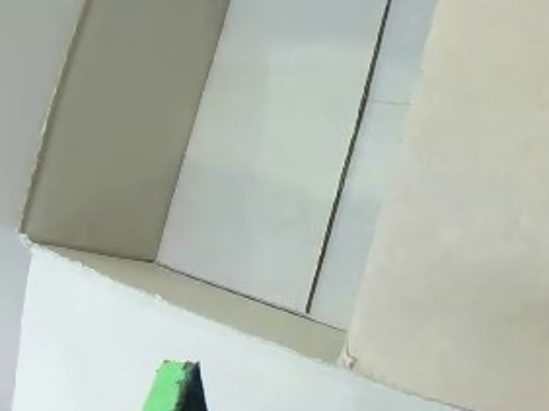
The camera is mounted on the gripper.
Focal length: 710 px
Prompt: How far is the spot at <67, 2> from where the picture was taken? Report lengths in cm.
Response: 36.5

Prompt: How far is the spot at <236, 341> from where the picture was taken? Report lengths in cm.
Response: 26.7

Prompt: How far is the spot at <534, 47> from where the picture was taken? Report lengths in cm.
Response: 18.2

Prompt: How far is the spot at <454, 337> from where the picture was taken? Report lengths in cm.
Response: 18.2

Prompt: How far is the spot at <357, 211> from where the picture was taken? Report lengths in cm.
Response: 35.9

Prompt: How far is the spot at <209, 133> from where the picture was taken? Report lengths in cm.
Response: 43.7

